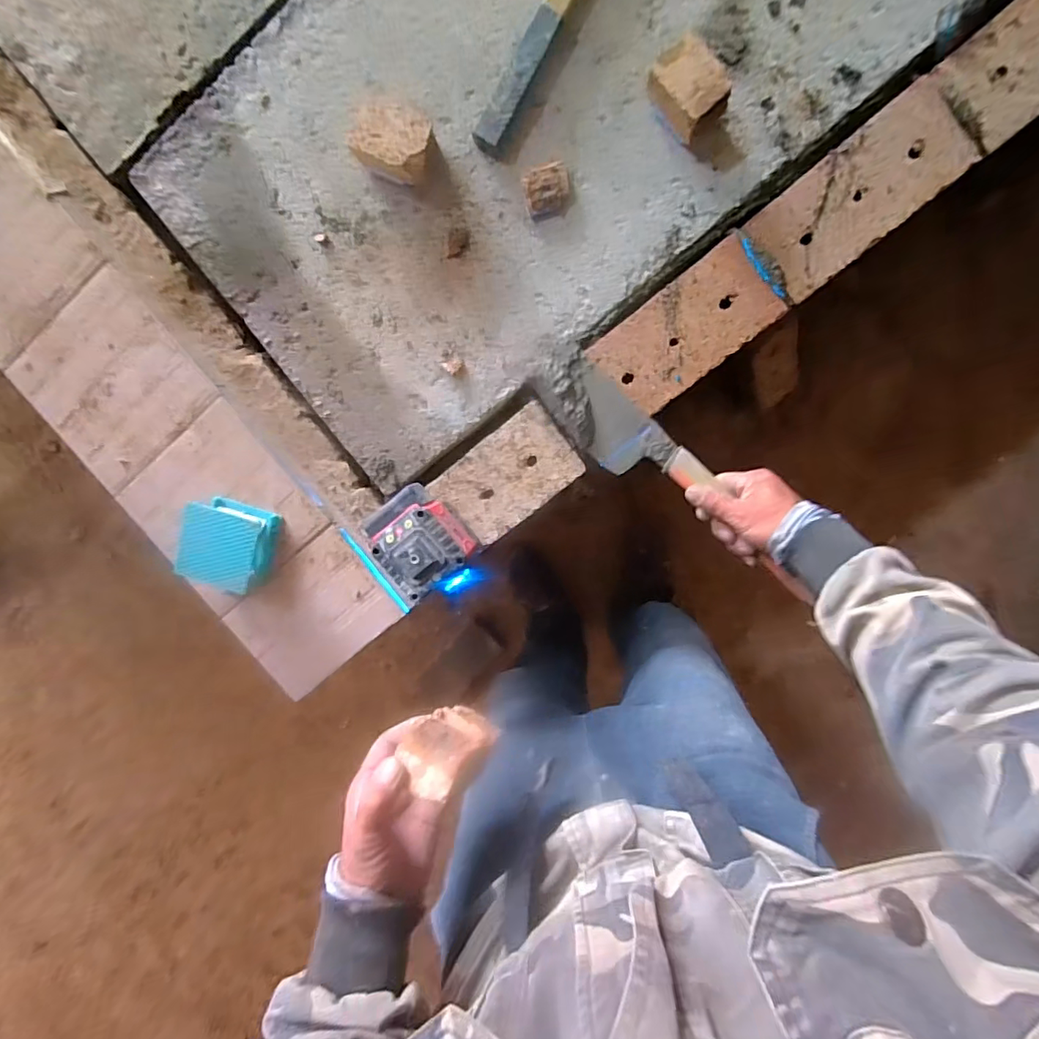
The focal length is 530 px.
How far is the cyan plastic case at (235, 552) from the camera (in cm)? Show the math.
Edge pixels: (179, 532), (275, 558)
True size ~ 12.2 cm
Apparent size = sqrt((275 - 179)**2 + (558 - 532)**2) = 99 px
Depth = focal length * true size / apparent size = 530 * 12.2 / 99 = 65.3 cm
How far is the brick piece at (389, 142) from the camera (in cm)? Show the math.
Edge pixels: (393, 100), (393, 182)
True size ~ 9.0 cm
Apparent size = 182 - 100 = 82 px
Depth = focal length * true size / apparent size = 530 * 9.0 / 82 = 58.2 cm
